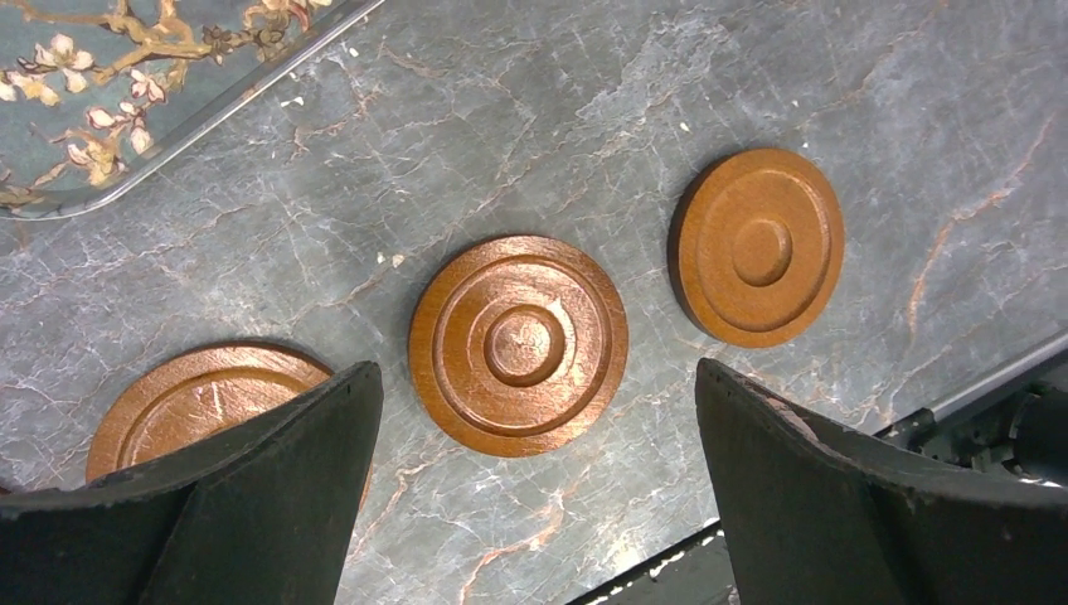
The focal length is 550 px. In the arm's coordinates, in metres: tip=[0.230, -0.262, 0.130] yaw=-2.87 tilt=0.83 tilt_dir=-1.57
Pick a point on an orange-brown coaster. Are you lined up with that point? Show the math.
Orange-brown coaster: at (516, 340)
Going straight down, the gripper lands at: (468, 323)
Gap right in the image ≈ 0.024 m
Gap up in the image ≈ -0.010 m
Image right, in the arm's axes = (cos(yaw), sin(yaw)) = (cos(-2.87), sin(-2.87)) = (-0.963, -0.268)
Image up, in the arm's axes = (-sin(yaw), cos(yaw)) = (0.268, -0.963)
Move = gap right * image right + gap up * image up = 0.024 * (-0.963, -0.268) + (-0.010) * (0.268, -0.963) = (-0.026, 0.003) m
New position = tip + move = (0.230, -0.262) + (-0.026, 0.003) = (0.204, -0.259) m
Distance to move = sqrt((-0.026)^2 + 0.003^2) = 0.026 m
Lined up (within 0.02 m)? 0.026 >= 0.02, so no
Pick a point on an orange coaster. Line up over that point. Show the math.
Orange coaster: at (221, 385)
Going straight down, the gripper lands at: (468, 323)
Gap right in the image ≈ -0.106 m
Gap up in the image ≈ -0.021 m
Image right, in the arm's axes = (cos(yaw), sin(yaw)) = (cos(-2.87), sin(-2.87)) = (-0.963, -0.268)
Image up, in the arm's axes = (-sin(yaw), cos(yaw)) = (0.268, -0.963)
Move = gap right * image right + gap up * image up = -0.106 * (-0.963, -0.268) + (-0.021) * (0.268, -0.963) = (0.096, 0.049) m
New position = tip + move = (0.230, -0.262) + (0.096, 0.049) = (0.326, -0.213) m
Distance to move = sqrt(0.096^2 + 0.049^2) = 0.108 m
Lined up before the move (within 0.02 m)? 0.108 >= 0.02, so no
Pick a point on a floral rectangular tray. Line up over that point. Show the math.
Floral rectangular tray: at (127, 72)
Going straight down, the gripper lands at: (468, 323)
Gap right in the image ≈ -0.131 m
Gap up in the image ≈ 0.103 m
Image right, in the arm's axes = (cos(yaw), sin(yaw)) = (cos(-2.87), sin(-2.87)) = (-0.963, -0.268)
Image up, in the arm's axes = (-sin(yaw), cos(yaw)) = (0.268, -0.963)
Move = gap right * image right + gap up * image up = -0.131 * (-0.963, -0.268) + 0.103 * (0.268, -0.963) = (0.154, -0.064) m
New position = tip + move = (0.230, -0.262) + (0.154, -0.064) = (0.384, -0.326) m
Distance to move = sqrt(0.154^2 + (-0.064)^2) = 0.167 m
Lined up before the move (within 0.02 m)? 0.167 >= 0.02, so no
